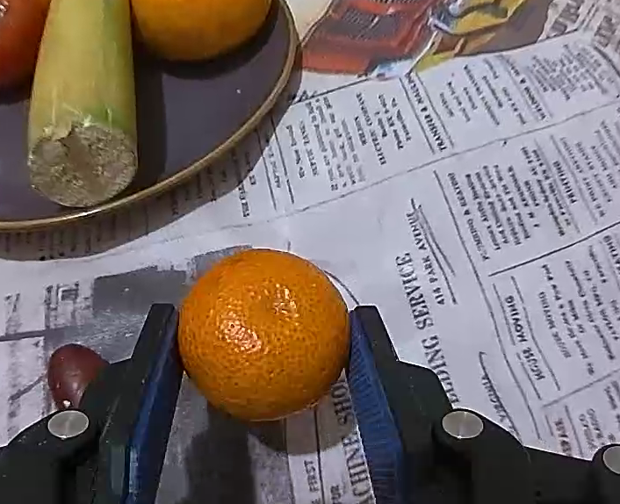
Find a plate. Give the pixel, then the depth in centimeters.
x=204, y=101, 20.9 cm
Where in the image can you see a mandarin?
x=263, y=346
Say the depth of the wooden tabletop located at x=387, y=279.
I can't find the wooden tabletop in this picture.
